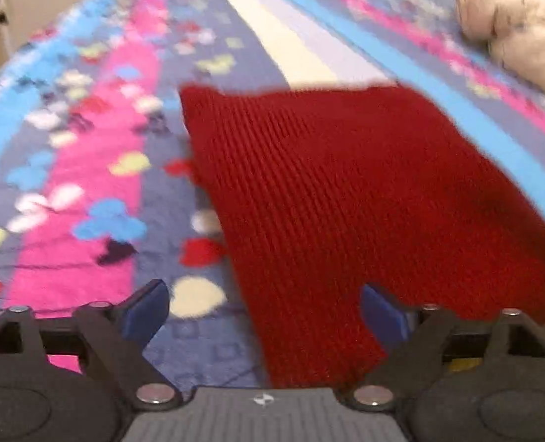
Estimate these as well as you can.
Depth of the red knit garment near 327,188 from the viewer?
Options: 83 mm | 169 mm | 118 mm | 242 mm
242 mm
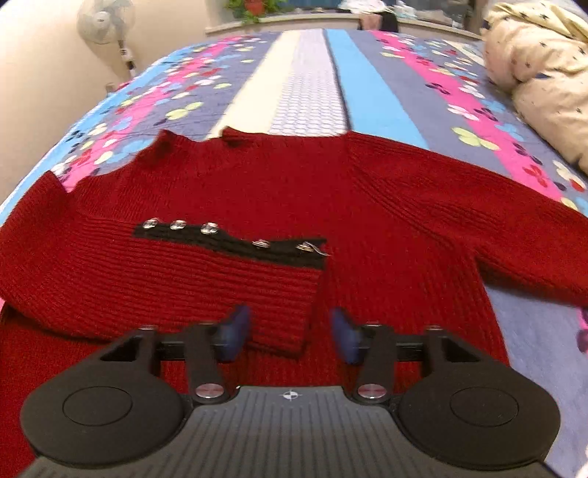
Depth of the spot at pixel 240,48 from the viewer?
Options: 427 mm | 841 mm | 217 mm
841 mm
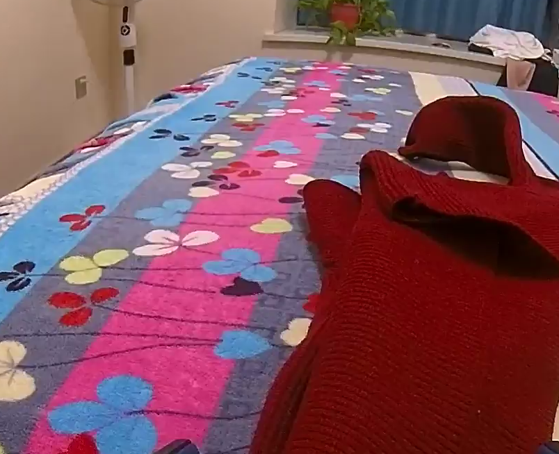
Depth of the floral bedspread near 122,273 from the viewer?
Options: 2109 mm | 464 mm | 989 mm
464 mm
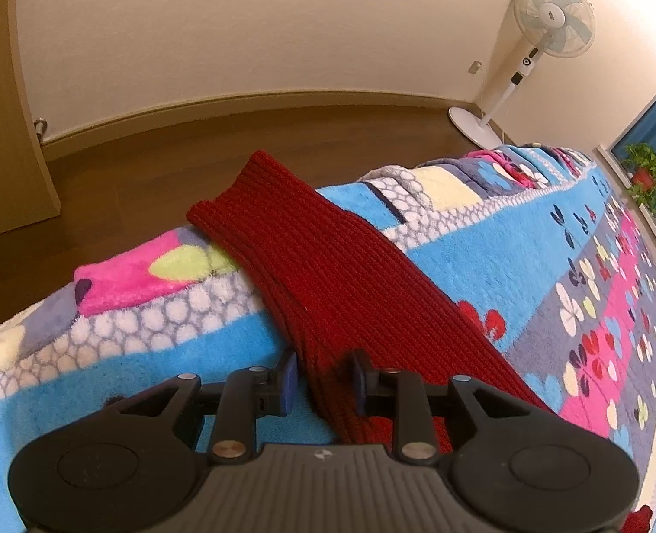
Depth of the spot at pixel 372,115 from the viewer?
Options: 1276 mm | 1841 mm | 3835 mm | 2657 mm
1276 mm
